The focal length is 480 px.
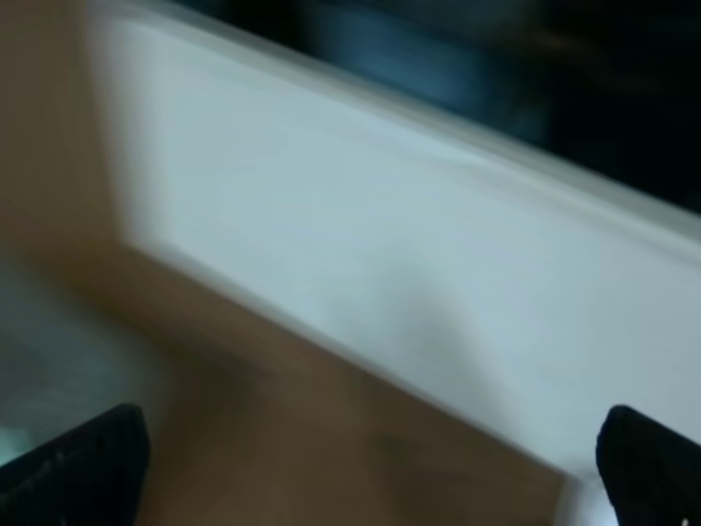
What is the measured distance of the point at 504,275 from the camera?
1.676 feet

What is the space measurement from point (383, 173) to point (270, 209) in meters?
0.190

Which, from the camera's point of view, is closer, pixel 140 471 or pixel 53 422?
pixel 140 471

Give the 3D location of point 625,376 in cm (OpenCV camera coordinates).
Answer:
(29.7, 12.2, 49.6)

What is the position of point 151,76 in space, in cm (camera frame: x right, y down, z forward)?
(-26.2, -24.6, 63.4)

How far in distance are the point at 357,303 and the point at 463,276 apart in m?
0.170

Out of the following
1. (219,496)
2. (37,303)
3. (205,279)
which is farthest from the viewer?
(205,279)

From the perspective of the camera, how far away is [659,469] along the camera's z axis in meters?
0.074

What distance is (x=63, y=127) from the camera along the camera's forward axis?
0.596m

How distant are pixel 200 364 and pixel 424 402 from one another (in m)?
0.320

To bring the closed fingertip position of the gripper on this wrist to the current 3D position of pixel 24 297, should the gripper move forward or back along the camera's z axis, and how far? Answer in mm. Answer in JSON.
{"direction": "forward", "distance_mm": 303}

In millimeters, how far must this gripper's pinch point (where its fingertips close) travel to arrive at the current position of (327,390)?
593

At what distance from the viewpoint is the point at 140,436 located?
9.8cm

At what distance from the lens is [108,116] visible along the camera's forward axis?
644mm

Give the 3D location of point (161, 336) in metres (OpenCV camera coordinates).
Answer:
(-0.271, 0.107, 0.693)

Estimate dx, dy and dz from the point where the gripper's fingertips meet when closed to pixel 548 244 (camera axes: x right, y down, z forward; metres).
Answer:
(0.196, -0.052, 0.372)

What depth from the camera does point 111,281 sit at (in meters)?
0.756

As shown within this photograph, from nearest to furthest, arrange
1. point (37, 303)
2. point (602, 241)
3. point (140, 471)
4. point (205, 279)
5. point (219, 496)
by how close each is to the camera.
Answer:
point (140, 471) < point (37, 303) < point (602, 241) < point (219, 496) < point (205, 279)

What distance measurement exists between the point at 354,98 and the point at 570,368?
38.7 cm

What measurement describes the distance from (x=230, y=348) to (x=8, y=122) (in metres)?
0.383

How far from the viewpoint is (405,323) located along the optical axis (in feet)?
2.056

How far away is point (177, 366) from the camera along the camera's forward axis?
66.2 centimetres

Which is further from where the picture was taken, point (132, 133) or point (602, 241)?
point (132, 133)

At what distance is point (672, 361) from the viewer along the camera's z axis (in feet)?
1.513

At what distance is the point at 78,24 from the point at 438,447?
68.1cm

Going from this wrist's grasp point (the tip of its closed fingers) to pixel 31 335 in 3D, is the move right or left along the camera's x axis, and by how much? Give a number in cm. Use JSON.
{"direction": "left", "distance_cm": 28.9}

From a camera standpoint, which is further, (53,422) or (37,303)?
(53,422)
